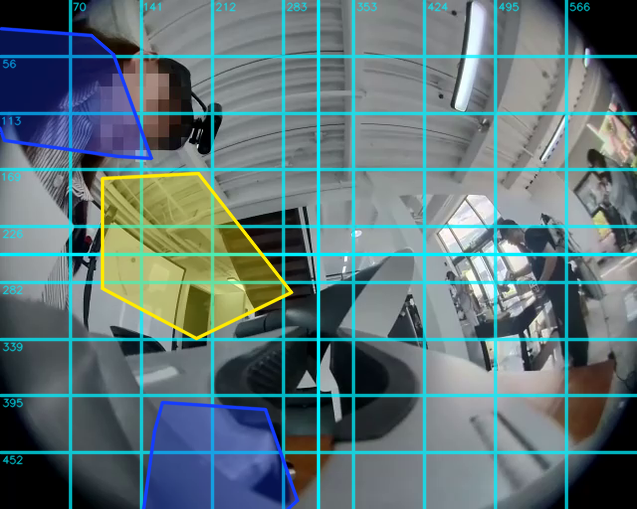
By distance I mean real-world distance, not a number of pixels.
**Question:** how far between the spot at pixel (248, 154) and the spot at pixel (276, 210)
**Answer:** roughly 0.74 metres

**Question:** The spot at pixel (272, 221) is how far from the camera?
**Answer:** Close to 2.04 metres.

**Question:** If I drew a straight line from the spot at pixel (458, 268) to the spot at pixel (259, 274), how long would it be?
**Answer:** My estimate is 7.84 metres.

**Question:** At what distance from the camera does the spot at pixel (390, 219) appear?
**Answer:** The depth is 1.45 metres.

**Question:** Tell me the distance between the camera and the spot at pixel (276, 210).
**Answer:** Roughly 1.85 metres from the viewpoint.

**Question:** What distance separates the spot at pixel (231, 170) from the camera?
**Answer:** It's roughly 1.51 metres from the lens.

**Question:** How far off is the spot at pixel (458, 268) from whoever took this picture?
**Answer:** 5.34 metres, roughly.

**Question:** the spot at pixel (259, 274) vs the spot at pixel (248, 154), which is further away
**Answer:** Probably the spot at pixel (259, 274).

